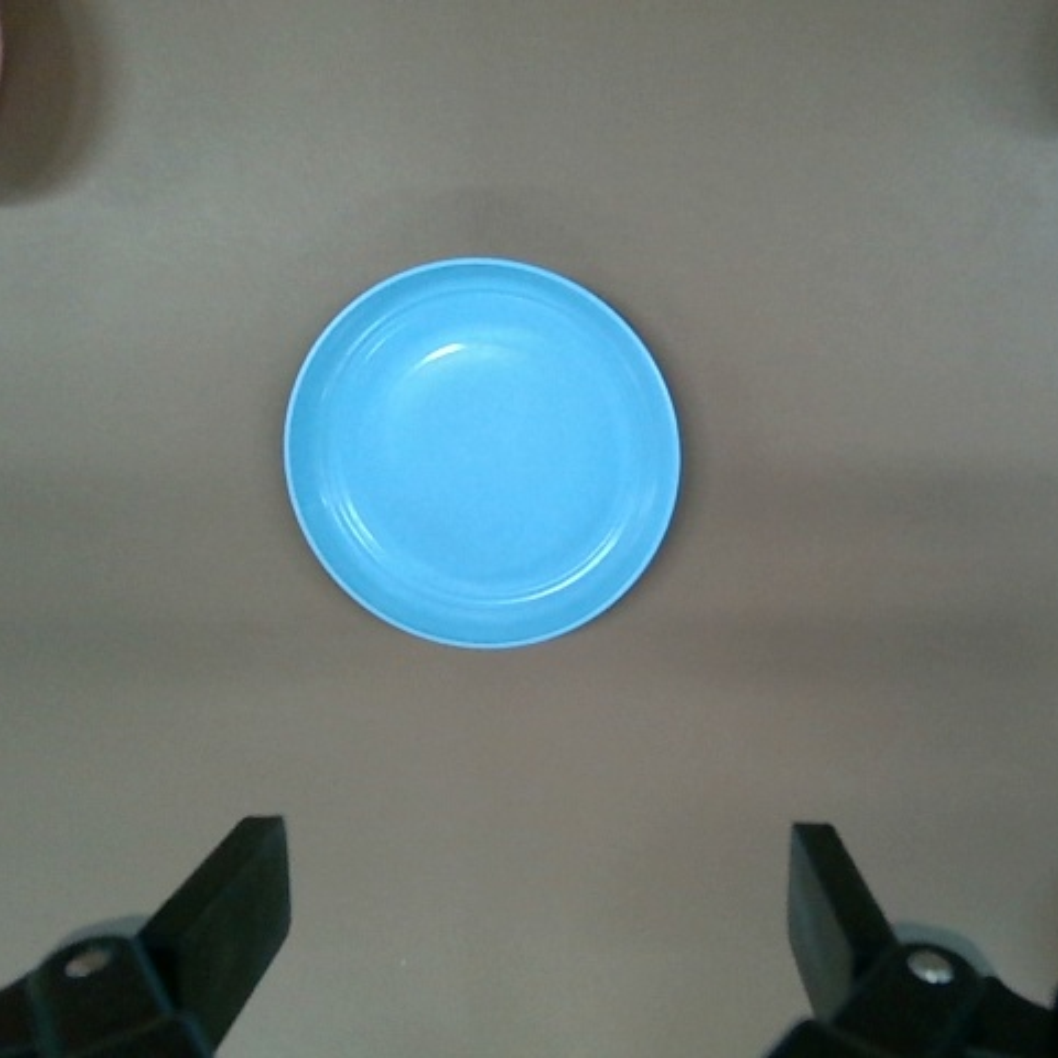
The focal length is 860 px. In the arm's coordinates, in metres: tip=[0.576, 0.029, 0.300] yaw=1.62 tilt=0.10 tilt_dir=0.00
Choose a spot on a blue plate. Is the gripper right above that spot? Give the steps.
Blue plate: pixel (483, 450)
Where the gripper would land: (579, 523)
Error right in the picture ~ -0.050 m
Error up in the picture ~ 0.040 m
Picture right, in the arm's axes = (cos(yaw), sin(yaw)) = (cos(1.62), sin(1.62)) = (-0.049, 0.999)
Picture up, in the arm's axes = (-sin(yaw), cos(yaw)) = (-0.999, -0.049)
Move = error right * picture right + error up * picture up = -0.050 * (-0.049, 0.999) + 0.040 * (-0.999, -0.049) = (-0.038, -0.052) m
Goal = tip + move = (0.576, 0.029) + (-0.038, -0.052) = (0.538, -0.023) m
Distance to move = sqrt((-0.038)**2 + (-0.052)**2) = 0.064 m
Lined up (within 0.02 m)? 0.064 >= 0.02, so no
